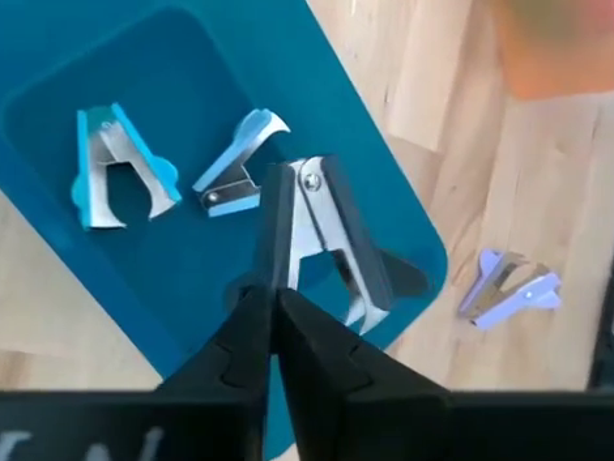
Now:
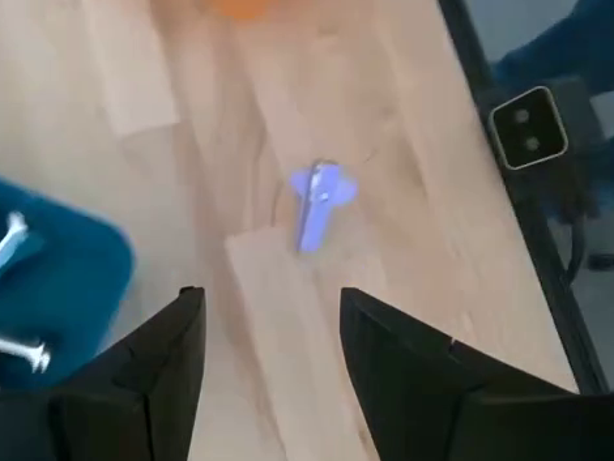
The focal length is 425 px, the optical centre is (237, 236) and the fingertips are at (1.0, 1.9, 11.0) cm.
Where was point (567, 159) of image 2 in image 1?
out of view
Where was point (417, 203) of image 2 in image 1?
[543, 325]
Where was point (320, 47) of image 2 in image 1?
[551, 156]
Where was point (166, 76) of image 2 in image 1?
[446, 104]
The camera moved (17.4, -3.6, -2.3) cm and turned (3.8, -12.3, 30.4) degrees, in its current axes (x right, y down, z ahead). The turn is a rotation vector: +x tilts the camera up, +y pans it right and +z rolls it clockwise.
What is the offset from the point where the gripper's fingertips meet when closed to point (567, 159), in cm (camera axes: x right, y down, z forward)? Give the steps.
Same point in image 1: out of view, so can't triangulate
Depth by eye: about 24.5 cm
Right of the camera: about 19.3 cm
Down from the camera: about -4.5 cm
From the fingertips = (right, down, depth) - fingertips = (19.3, -4.5, 24.5) - (1.0, 1.9, 11.0) = (18.3, -6.4, 13.5) cm
Between the fingers? no
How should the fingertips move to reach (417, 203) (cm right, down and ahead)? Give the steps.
Same point in image 1: (543, 325)
Lens distortion: small
Without the rotation = (543, 325) rotated by (-3.8, 12.3, -30.4) degrees = (720, 143)
Parallax in x = 720 - 417 = 303 px
Pixels from centre = 720 - 237 = 483 px
Depth = (focal length * move right - pixels from centre * move ahead) / parallax = (425 * 17.4 - 483 * (-2.3)) / 303 = (7395 - (-1110.9)) / 303 = 8505.9 / 303 = 28.1 cm
Right of the camera: about 12.0 cm
Down from the camera: about -2.3 cm
From the fingertips = (right, down, depth) - fingertips = (12.0, -2.3, 28.1) - (1.0, 1.9, 11.0) = (11.0, -4.2, 17.1) cm
Between the fingers? no
